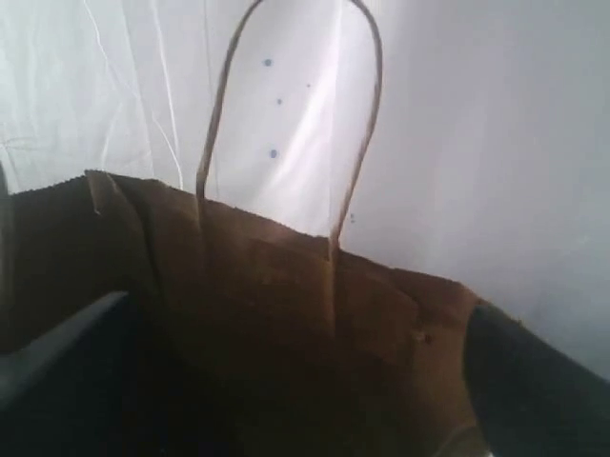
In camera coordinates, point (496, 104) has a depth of 431 mm.
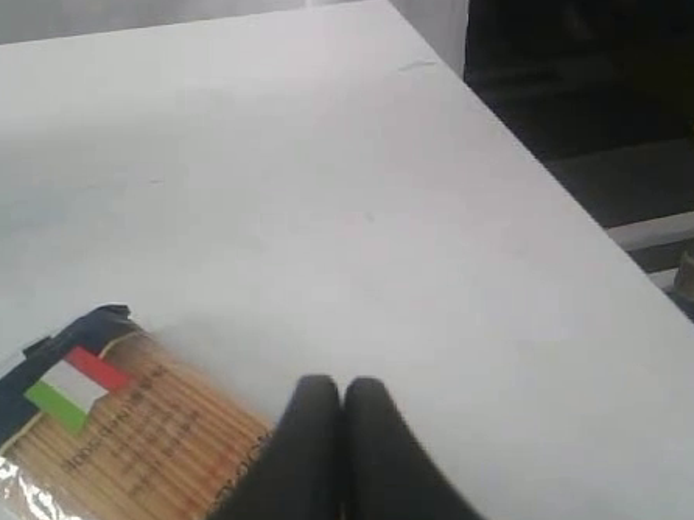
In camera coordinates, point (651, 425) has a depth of 341 mm.
